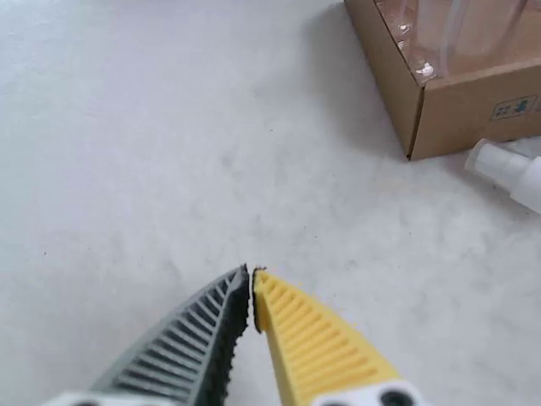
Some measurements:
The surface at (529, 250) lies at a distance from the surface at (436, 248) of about 0.041 metres.
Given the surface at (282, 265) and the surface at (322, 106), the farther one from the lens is the surface at (322, 106).
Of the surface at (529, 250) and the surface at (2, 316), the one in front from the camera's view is the surface at (529, 250).
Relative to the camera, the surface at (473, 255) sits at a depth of 0.186 metres.
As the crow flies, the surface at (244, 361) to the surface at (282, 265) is 0.050 metres.
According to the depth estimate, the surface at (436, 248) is 0.191 metres from the camera.
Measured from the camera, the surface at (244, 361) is 0.184 metres away.
